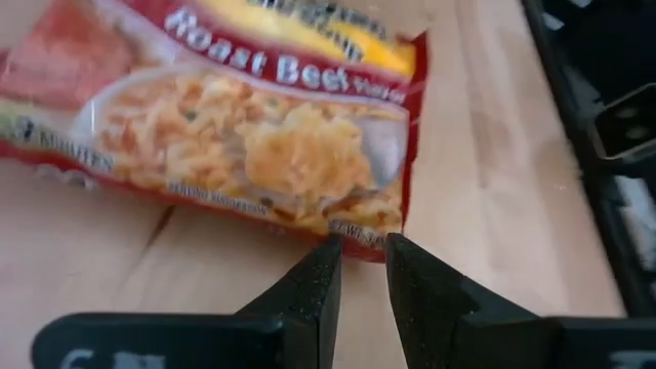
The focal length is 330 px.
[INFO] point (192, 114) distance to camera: 10.3cm
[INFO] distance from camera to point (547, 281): 17.1cm
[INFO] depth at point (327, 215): 10.9cm
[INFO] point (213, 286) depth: 10.9cm
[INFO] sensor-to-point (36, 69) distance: 9.1cm
